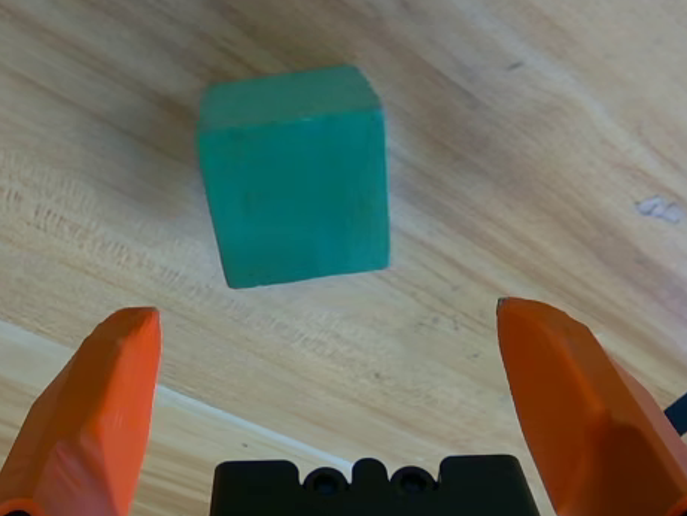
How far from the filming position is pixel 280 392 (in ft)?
0.707

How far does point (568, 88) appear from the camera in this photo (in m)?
0.171

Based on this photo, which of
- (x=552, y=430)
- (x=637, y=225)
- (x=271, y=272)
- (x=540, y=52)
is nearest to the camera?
(x=552, y=430)

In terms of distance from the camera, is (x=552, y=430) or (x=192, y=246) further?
(x=192, y=246)

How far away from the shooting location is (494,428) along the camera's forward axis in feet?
0.784

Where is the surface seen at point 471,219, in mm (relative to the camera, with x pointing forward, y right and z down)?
(189, 40, -12)

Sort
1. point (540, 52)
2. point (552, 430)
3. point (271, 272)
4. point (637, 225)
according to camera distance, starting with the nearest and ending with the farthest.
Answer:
point (552, 430)
point (271, 272)
point (540, 52)
point (637, 225)

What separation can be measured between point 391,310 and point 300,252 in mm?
71

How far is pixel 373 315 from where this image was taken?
0.203 metres

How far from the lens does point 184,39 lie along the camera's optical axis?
5.93 inches

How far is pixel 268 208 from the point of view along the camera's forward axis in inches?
5.23

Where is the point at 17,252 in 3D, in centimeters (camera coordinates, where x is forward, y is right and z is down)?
(17.3, -10.1, -0.2)

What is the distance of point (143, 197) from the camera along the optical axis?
170mm

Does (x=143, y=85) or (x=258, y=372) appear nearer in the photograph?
(x=143, y=85)

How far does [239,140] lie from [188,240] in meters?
0.064

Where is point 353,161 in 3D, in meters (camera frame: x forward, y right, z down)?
(0.130, 0.002, -0.021)

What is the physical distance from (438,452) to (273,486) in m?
0.181

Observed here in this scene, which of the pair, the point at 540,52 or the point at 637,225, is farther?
the point at 637,225

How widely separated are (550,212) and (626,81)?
42 millimetres

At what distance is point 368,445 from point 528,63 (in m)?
0.151

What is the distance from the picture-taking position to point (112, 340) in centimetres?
11.1

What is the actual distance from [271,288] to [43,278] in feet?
0.239

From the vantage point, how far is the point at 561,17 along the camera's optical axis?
0.161 meters
